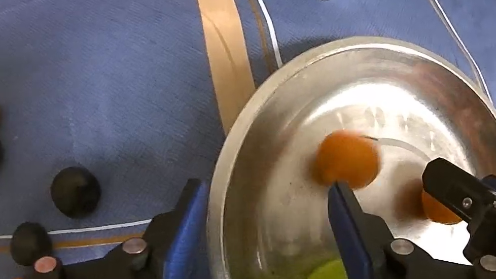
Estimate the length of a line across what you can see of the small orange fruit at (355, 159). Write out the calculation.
Real size ≈ 3.8 cm
Endpoints: (314, 156), (379, 161)
Apparent size = √((379 - 314)² + (161 - 156)²) = 65 px
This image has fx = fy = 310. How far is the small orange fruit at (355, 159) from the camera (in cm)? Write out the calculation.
Depth = focal length × real size / apparent size = 310 × 3.8 / 65 = 18.1 cm
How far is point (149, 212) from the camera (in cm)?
15.4
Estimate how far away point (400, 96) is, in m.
0.213
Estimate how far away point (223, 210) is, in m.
0.135
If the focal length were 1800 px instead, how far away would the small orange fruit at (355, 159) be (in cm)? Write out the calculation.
Depth = focal length × real size / apparent size = 1800 × 3.8 / 65 = 105.2 cm
